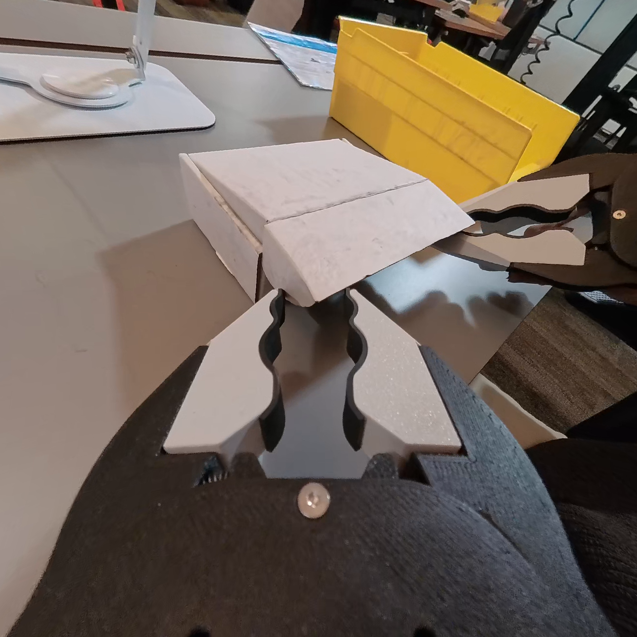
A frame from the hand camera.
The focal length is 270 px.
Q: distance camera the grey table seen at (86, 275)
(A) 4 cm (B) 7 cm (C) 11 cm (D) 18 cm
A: D
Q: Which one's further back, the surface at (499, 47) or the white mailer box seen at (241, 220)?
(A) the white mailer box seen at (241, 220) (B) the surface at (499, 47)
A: B
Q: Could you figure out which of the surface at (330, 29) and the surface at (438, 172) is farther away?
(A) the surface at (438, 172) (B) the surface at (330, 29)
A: B
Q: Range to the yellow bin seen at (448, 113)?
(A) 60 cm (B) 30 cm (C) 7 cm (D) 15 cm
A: B
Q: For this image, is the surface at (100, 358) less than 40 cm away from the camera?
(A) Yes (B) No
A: A
